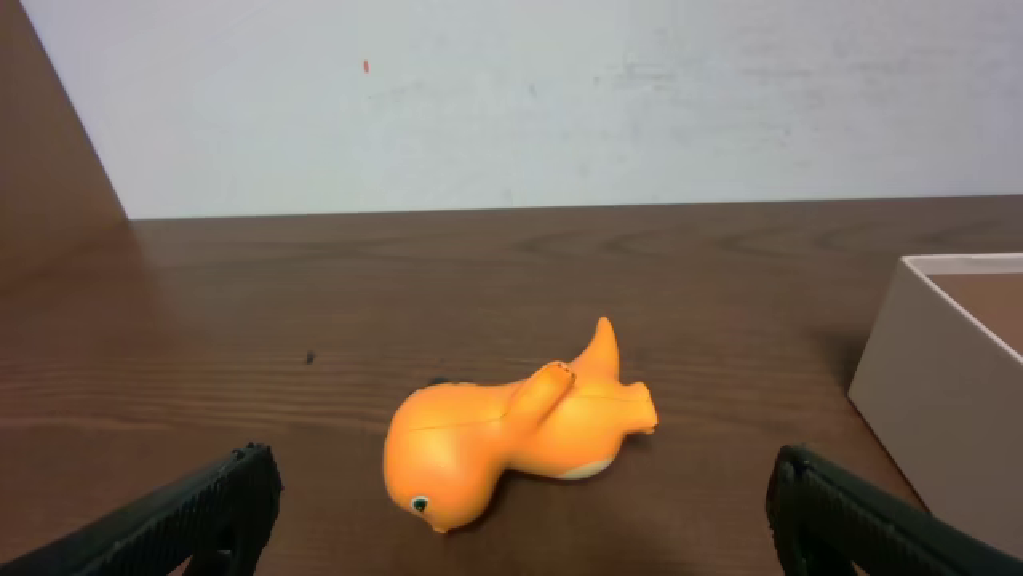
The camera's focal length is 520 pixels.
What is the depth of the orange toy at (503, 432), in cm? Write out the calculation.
Physical span ≈ 12.9 cm
Edge pixels: (385, 479), (626, 385)
Apparent span = sqrt((626 - 385)^2 + (479 - 385)^2) = 259 px
Distance = focal length * physical span / apparent span = 520 * 12.9 / 259 = 25.9 cm
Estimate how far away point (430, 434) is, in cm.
24.4
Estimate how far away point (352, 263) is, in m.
0.52
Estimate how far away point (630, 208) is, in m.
0.60
